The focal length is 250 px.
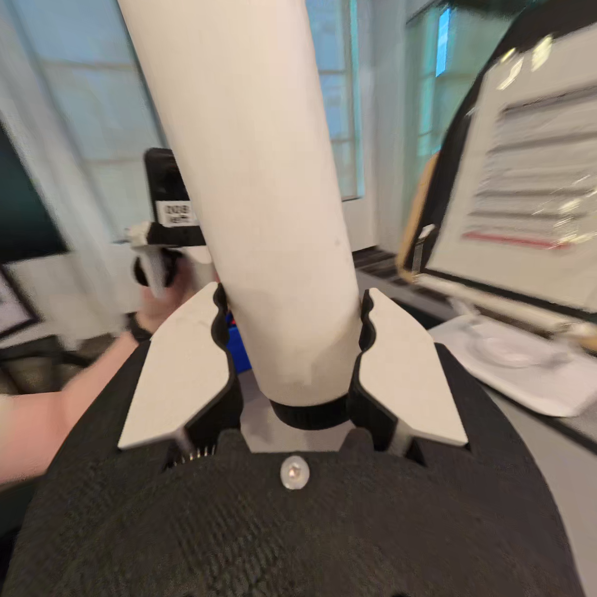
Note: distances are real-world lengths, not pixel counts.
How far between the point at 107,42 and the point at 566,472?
339.0 cm

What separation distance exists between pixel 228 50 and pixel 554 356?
56.1 cm

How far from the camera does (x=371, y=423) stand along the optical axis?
0.07 metres

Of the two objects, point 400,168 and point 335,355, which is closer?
point 335,355

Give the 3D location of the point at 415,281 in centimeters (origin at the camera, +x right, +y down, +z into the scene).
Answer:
(20.1, -2.9, 43.2)

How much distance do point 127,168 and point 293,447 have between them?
114.55 inches

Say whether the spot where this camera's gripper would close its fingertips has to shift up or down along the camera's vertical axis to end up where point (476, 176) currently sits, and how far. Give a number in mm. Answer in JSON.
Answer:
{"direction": "up", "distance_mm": 170}

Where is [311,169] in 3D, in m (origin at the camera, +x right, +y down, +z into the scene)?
(0.005, -0.051, 0.100)

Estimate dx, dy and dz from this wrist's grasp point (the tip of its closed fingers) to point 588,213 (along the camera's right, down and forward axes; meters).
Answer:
(0.308, -0.083, 0.119)

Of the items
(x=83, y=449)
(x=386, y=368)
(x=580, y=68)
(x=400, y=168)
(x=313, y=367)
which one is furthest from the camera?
(x=400, y=168)

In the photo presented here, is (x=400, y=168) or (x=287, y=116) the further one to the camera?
(x=400, y=168)

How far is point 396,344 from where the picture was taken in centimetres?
8.7

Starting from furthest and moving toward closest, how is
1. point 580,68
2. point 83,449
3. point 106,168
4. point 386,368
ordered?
point 106,168, point 580,68, point 386,368, point 83,449

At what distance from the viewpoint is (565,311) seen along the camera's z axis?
0.27 metres

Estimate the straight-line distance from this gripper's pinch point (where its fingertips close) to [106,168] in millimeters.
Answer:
2980

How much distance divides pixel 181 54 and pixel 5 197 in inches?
58.95

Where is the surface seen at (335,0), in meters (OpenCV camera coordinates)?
(0.387, -3.104, 2.611)

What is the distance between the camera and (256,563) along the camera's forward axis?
0.130 ft

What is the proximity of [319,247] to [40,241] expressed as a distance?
4.966ft

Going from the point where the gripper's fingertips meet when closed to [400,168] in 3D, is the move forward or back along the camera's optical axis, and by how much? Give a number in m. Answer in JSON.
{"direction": "forward", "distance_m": 2.863}

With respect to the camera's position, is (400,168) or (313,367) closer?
(313,367)

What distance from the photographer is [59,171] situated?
6.884ft

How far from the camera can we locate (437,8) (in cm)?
307.9

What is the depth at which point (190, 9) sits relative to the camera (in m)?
0.08

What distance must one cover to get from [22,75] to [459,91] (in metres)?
4.91

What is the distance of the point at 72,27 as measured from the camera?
1926 mm

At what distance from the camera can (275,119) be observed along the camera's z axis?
3.56 inches
